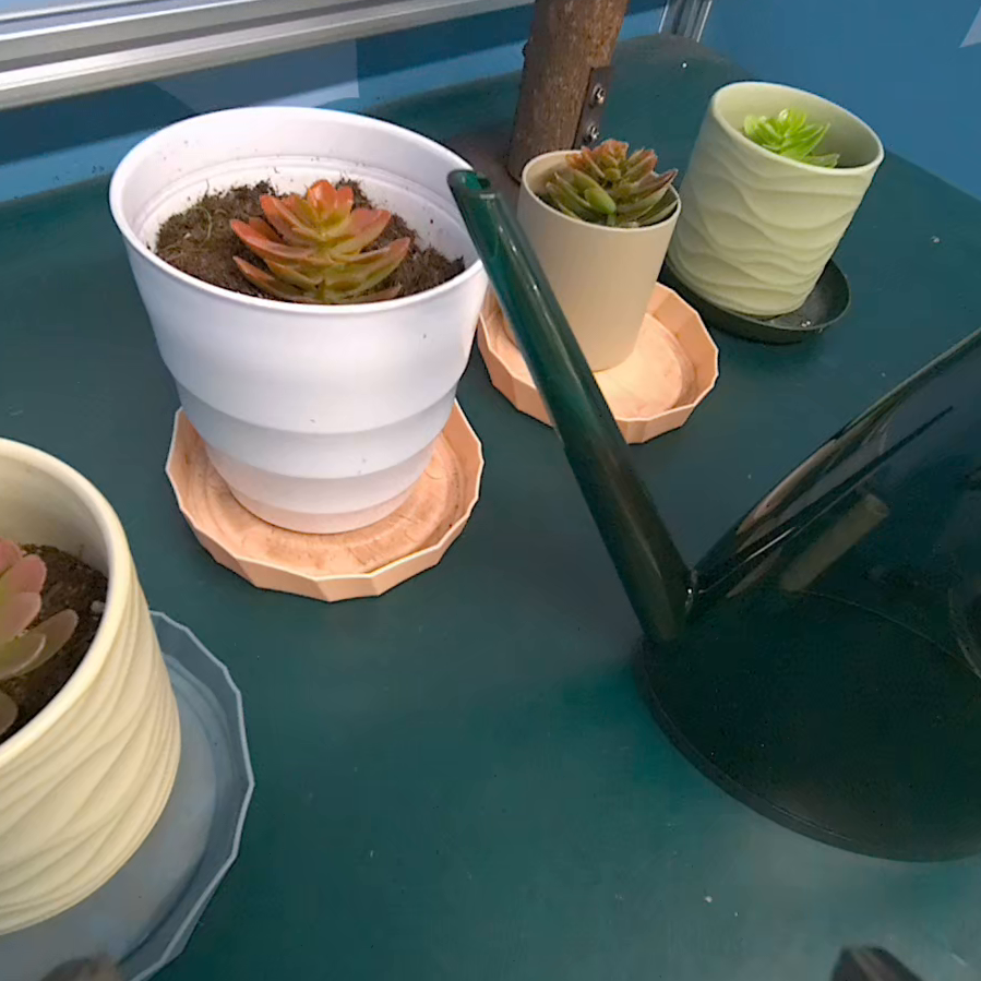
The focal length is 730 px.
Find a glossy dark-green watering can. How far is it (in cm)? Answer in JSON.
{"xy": [947, 639], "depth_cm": 19.6}
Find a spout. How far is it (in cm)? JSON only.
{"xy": [627, 522], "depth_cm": 23.5}
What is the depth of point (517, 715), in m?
0.29
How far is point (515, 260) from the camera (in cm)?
20.8
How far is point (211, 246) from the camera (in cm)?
26.5
